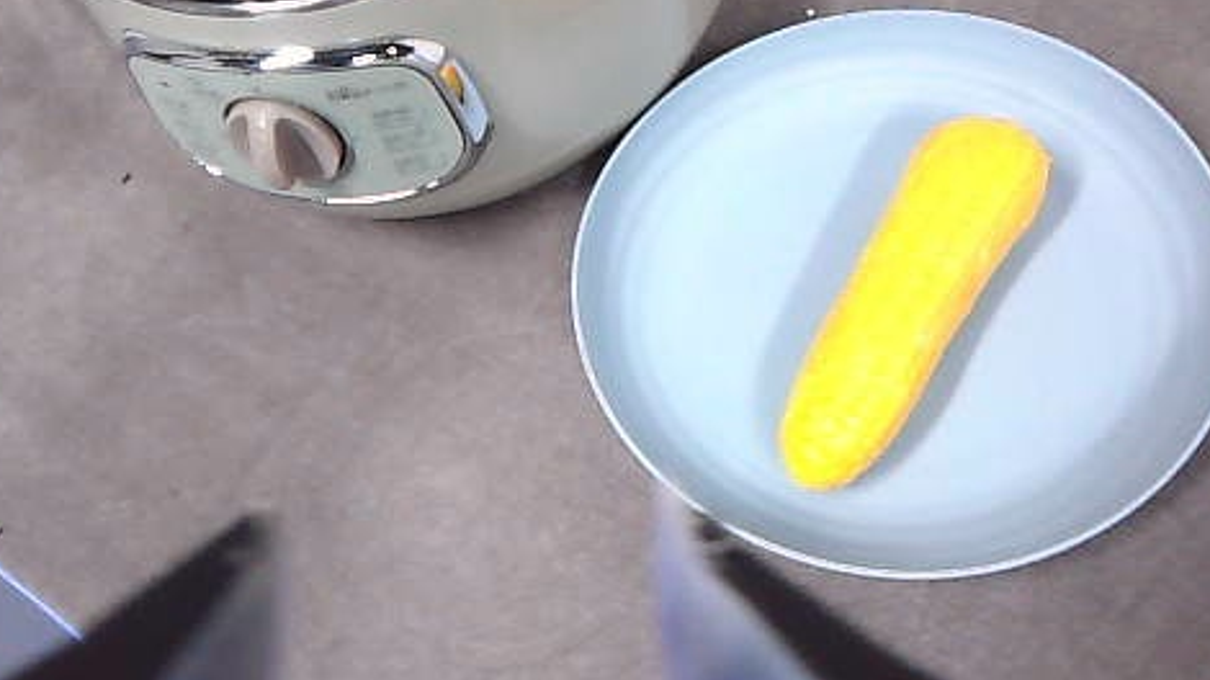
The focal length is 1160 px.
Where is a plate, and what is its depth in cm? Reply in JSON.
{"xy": [1082, 379], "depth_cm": 35.7}
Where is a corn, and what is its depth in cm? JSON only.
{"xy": [974, 184], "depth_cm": 35.7}
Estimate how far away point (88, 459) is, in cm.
43.9
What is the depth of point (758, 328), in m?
0.391
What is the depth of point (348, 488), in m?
0.408
